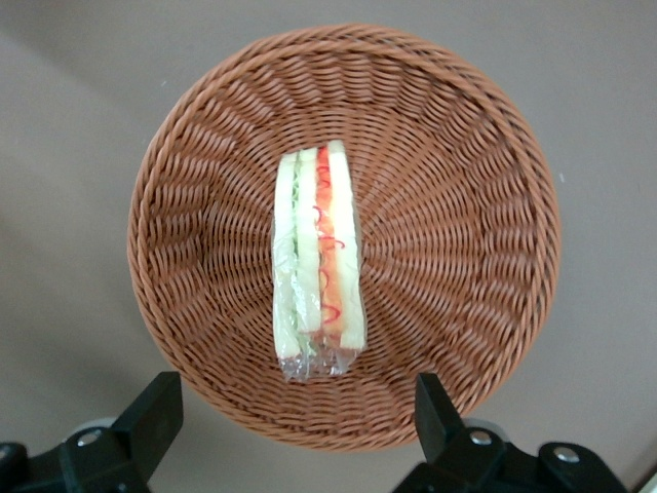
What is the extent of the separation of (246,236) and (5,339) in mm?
236

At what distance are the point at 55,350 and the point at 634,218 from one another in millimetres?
494

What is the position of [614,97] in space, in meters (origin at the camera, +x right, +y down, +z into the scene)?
(0.213, -0.117, 0.298)

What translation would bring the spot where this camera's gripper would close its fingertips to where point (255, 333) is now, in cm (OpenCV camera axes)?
(-5.0, 1.4, 16.0)

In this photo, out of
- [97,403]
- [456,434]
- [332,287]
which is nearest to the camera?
[456,434]

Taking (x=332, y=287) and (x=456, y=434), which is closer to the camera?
(x=456, y=434)

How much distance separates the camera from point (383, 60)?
9.94 inches

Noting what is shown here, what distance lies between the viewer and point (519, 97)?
0.986ft

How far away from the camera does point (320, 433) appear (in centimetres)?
29.7

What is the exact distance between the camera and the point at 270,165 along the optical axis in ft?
0.997

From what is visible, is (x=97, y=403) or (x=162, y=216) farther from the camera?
(x=97, y=403)

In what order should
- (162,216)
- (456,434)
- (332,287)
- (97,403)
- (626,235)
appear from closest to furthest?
(456,434)
(332,287)
(162,216)
(626,235)
(97,403)

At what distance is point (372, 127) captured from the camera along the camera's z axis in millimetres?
296

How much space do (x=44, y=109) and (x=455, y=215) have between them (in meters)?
0.330

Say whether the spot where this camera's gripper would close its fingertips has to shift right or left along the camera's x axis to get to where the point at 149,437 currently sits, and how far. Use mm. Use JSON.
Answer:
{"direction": "left", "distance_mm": 44}

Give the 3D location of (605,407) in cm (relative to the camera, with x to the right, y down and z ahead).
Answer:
(23.6, 13.4, 34.1)

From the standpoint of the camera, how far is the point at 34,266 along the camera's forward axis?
33.2 centimetres

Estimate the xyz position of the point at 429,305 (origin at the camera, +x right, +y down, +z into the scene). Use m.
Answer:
(0.078, 0.042, 0.315)

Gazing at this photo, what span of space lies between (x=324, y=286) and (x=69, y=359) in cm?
26.9

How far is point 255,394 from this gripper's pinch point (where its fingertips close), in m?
0.159

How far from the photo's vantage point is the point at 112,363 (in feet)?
1.132

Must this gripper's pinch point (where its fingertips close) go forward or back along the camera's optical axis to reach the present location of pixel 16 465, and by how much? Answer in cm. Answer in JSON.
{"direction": "back", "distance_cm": 6.5}

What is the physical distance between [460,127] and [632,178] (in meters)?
0.152

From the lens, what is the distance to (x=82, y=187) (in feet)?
1.050

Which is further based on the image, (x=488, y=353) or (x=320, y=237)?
(x=488, y=353)

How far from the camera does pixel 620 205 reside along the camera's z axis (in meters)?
0.312

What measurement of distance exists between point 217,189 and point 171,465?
255mm
